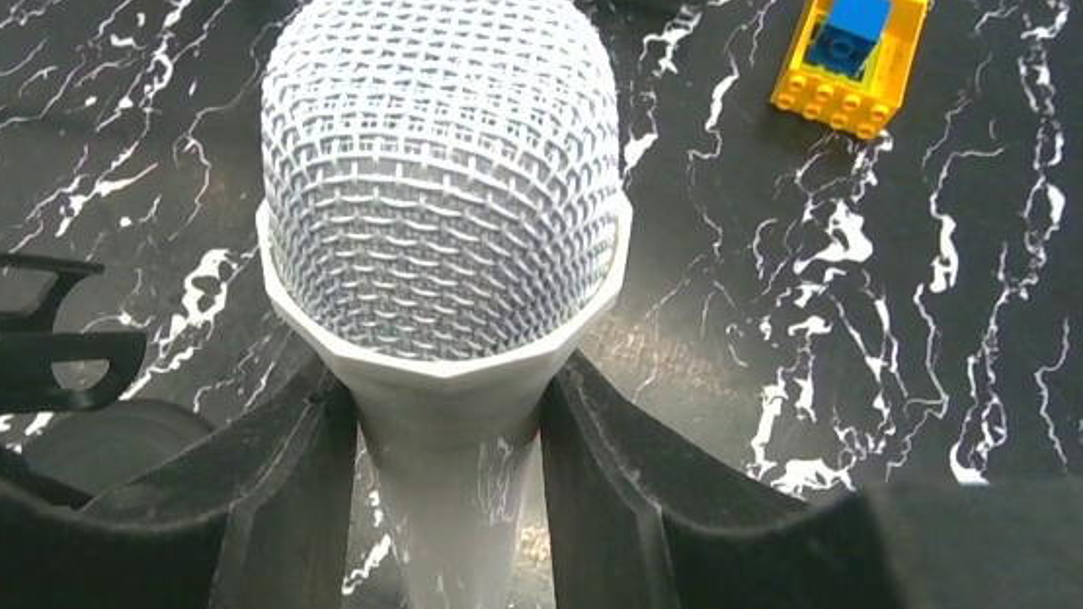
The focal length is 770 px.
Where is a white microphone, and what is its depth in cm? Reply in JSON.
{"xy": [443, 219], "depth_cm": 8.0}
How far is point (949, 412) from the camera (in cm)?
37.5
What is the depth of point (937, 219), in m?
0.43
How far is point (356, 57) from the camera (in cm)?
8.1
